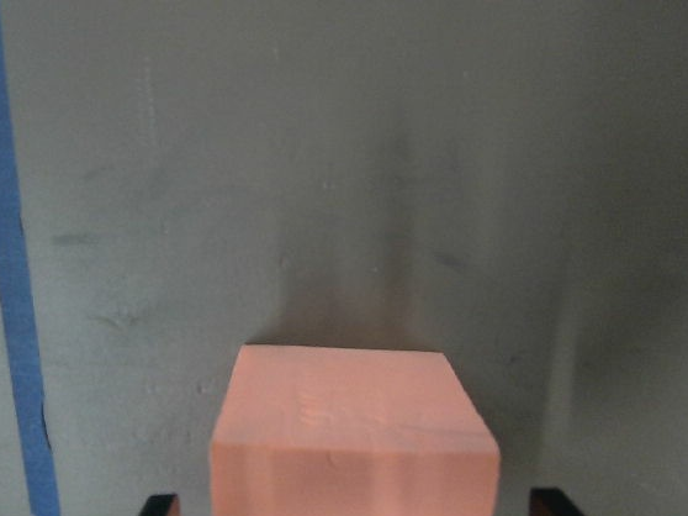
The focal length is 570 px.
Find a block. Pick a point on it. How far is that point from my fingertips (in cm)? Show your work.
Where the fingertips would meet: pixel (350, 504), depth ≈ 16.0 cm
Block: pixel (356, 457), depth ≈ 11.9 cm
Ahead = object depth − fingertip depth = 11.9 − 16.0 = -4.1 cm
Right of the fingertips ≈ -0.2 cm
Down from the fingertips ≈ -2.5 cm
Straight-line distance = √(ahead² + right² + down²) = √((-4.1)² + (-0.2)² + (-2.5)²) = 4.8 cm
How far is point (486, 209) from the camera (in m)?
0.164
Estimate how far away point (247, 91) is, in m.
0.157
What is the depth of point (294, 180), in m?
0.163
